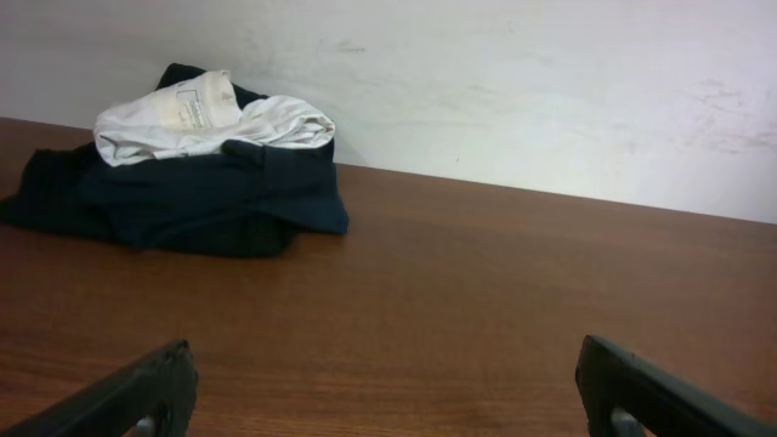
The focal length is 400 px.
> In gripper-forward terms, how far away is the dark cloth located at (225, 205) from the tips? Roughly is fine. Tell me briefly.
266mm ahead.
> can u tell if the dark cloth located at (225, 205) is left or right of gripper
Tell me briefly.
Left.
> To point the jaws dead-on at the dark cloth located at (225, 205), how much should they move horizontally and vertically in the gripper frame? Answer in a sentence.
Move 155mm left and 79mm down.
